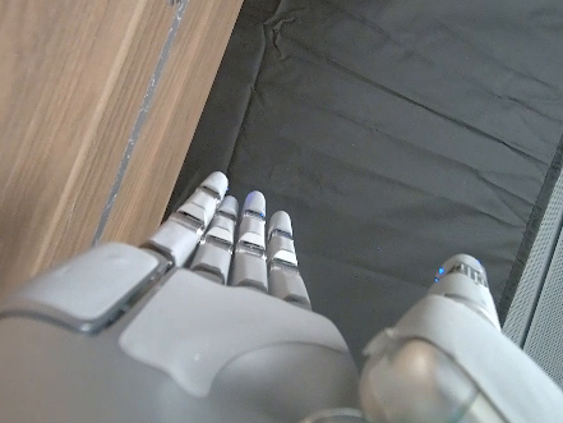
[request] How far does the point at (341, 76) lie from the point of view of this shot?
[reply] 64.5 cm.
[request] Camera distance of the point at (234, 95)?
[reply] 61.0 cm.
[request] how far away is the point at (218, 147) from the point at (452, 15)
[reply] 61.2 cm.
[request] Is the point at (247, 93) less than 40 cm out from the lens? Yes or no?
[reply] No.
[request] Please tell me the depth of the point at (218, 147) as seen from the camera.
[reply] 60.8 cm.
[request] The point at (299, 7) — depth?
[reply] 62.9 cm.
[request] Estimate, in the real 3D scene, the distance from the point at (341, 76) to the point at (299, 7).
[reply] 16.2 cm.
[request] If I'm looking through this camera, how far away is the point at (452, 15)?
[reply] 68.2 cm.
